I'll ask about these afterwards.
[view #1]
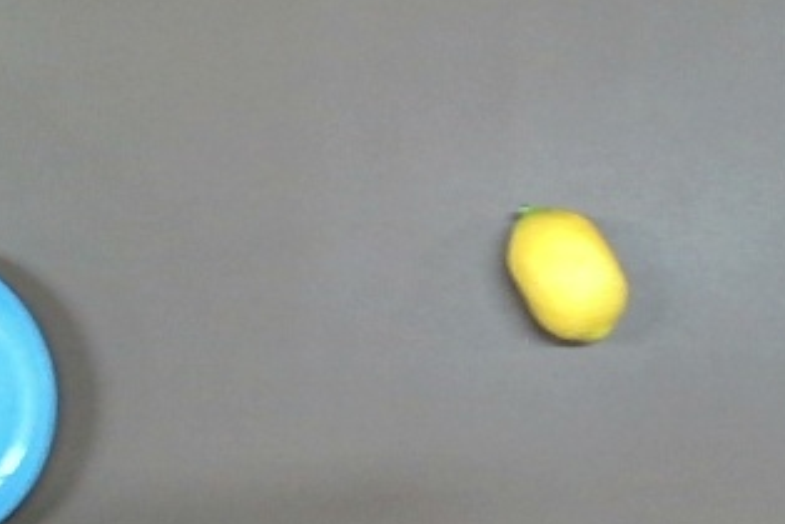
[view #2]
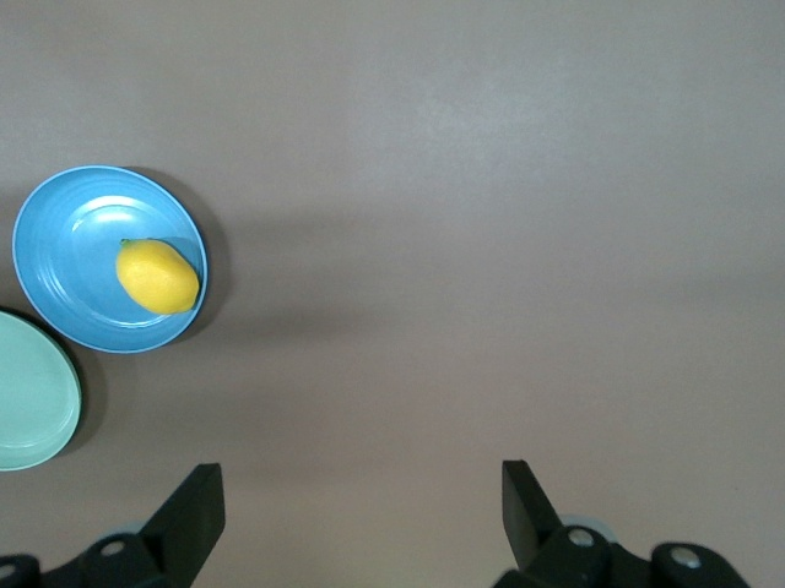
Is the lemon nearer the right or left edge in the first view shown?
right
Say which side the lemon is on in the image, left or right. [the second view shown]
left
